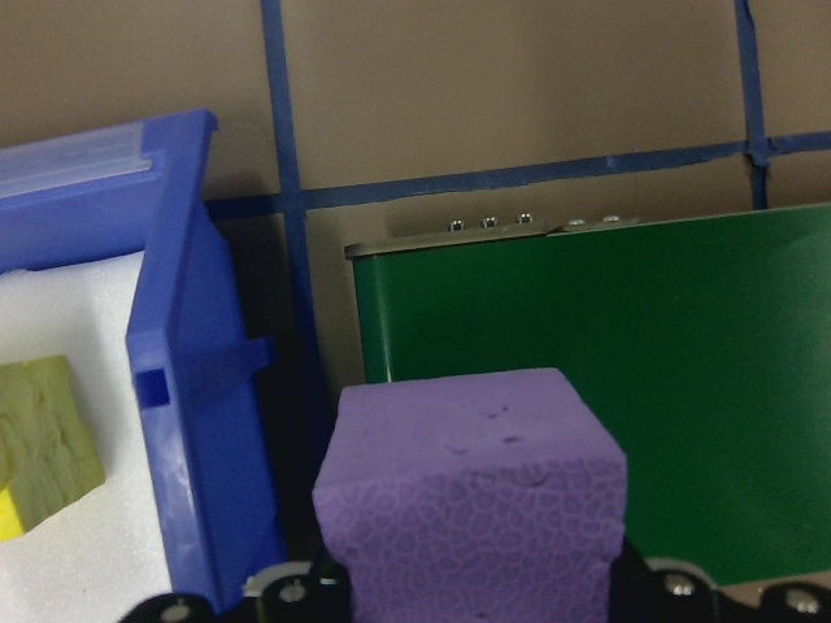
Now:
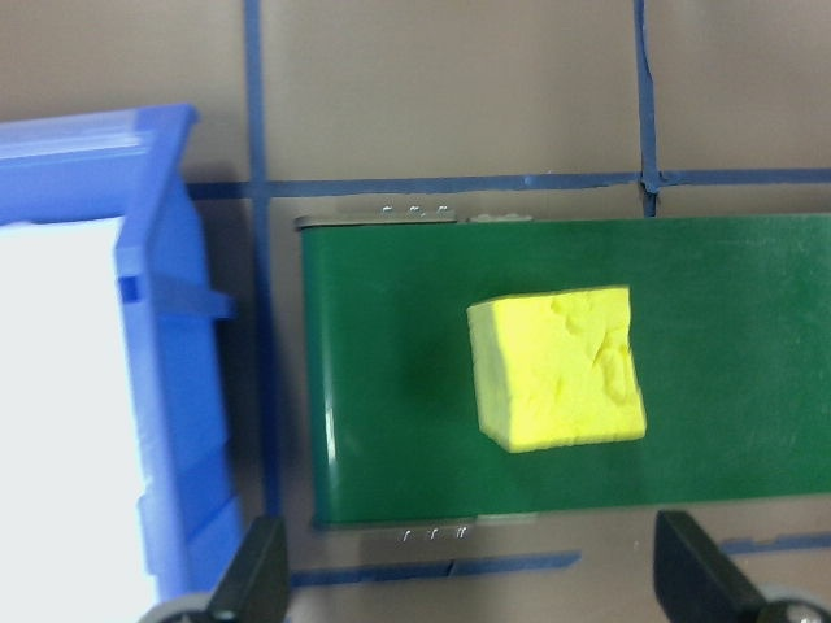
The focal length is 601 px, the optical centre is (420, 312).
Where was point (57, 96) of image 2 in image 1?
[48, 110]
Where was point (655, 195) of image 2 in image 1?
[764, 168]
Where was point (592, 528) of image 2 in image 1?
hidden
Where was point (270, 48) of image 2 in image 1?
[291, 29]
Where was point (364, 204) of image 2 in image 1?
[417, 208]
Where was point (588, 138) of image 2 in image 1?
[681, 105]
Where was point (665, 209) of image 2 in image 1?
[777, 184]
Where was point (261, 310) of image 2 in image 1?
[308, 342]
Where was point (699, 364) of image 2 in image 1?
out of view
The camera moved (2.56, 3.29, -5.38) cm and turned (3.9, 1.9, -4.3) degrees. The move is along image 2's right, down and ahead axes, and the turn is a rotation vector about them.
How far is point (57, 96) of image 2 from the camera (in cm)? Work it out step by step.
Same point in image 1: (48, 110)
Lens distortion: small
Corrected for the turn = (48, 110) rotated by (-3.9, -1.9, 4.3) degrees = (43, 123)
Disparity in y = 123 - 96 = 27 px
Pixels from centre = 123 - 312 = -189 px
Depth = (focal length * move down - pixels from centre * move ahead) / disparity = (601 * 3.29 - (-189) * (-5.38)) / 27 = (1977.29 - 1016.82) / 27 = 960.47 / 27 = 35.6 cm
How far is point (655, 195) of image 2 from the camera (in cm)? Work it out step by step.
Same point in image 1: (764, 168)
Lens distortion: small
Corrected for the turn = (764, 168) rotated by (-3.9, -1.9, 4.3) degrees = (742, 237)
Disparity in x = 742 - 655 = 87 px
Pixels from centre = 742 - 420 = 322 px
Depth = (focal length * move right - pixels from centre * move ahead) / disparity = (601 * 2.56 - 322 * (-5.38)) / 87 = (1538.56 - (-1732.36)) / 87 = 3270.92 / 87 = 37.6 cm
